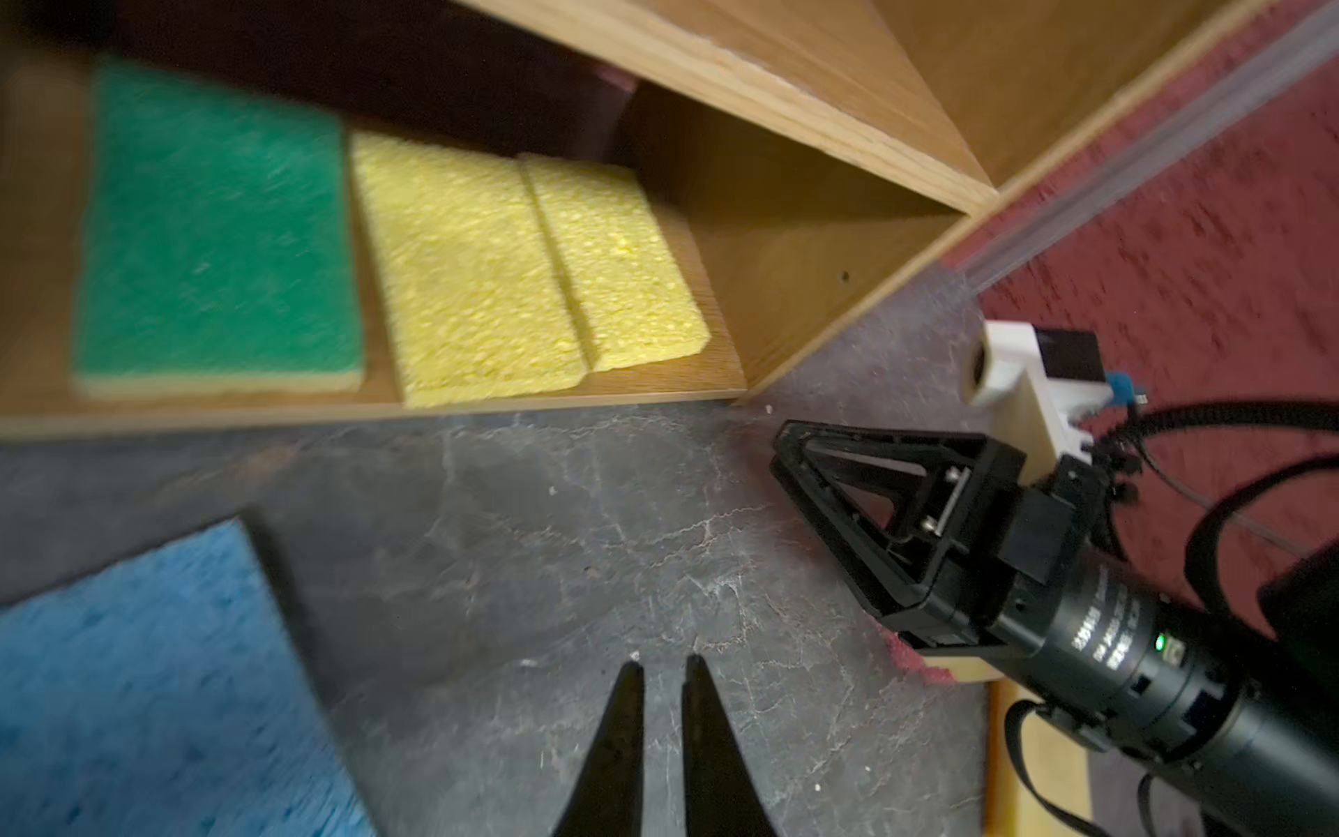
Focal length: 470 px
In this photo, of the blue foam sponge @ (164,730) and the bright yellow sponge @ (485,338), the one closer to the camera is the blue foam sponge.
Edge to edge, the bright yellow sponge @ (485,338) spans 7.8cm.
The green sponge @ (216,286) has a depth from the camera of 15.2cm.
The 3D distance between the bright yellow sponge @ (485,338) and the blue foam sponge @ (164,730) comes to 14.3cm.
